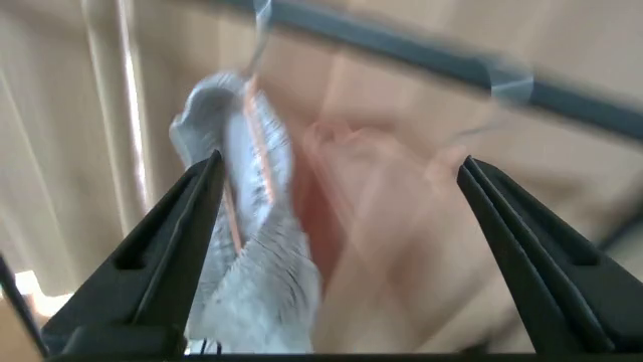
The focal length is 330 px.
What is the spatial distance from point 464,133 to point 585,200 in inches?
7.44

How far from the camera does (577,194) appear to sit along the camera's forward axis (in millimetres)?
413

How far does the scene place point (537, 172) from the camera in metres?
0.404

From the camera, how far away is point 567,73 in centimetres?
33.2

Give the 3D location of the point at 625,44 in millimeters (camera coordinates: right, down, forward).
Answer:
(285, -127, 300)

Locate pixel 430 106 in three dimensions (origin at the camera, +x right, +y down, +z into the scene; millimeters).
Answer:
(132, -90, 387)

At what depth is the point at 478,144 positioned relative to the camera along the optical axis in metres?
0.403

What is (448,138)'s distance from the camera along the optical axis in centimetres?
40.7

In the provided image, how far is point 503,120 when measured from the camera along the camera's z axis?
0.376m

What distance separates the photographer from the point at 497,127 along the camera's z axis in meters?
0.383

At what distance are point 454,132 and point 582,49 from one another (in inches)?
5.61

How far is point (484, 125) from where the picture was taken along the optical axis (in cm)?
38.5

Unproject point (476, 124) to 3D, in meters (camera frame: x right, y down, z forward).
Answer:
(0.188, -0.068, 0.388)

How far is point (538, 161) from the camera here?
1.295 feet
